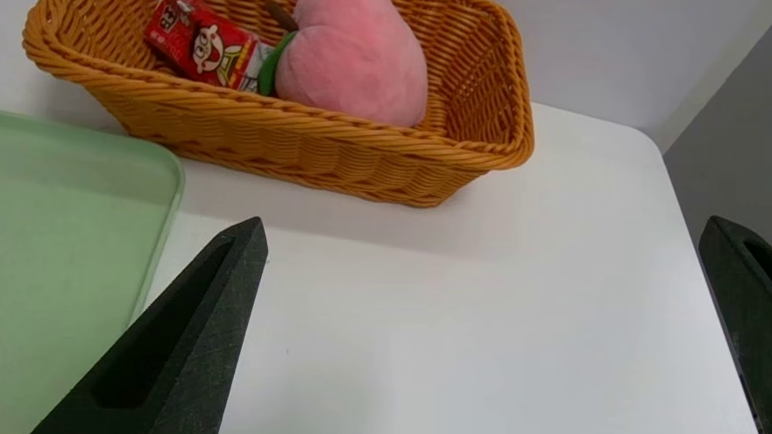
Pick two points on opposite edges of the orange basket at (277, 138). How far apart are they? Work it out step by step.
Physical size ≈ 29.3 cm
Edge pixels: (37, 2), (531, 118)
Size in pixels = √((531 - 37)² + (118 - 2)²) = 507 px
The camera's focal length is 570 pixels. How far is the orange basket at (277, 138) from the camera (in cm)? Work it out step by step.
Distance from the camera = focal length · physical size / size in pixels = 570 · 29.3 / 507 = 32.9 cm
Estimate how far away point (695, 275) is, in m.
0.462
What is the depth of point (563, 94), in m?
0.538
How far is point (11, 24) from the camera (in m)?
0.409
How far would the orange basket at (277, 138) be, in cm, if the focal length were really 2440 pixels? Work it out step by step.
Distance from the camera = focal length · physical size / size in pixels = 2440 · 29.3 / 507 = 141.0 cm
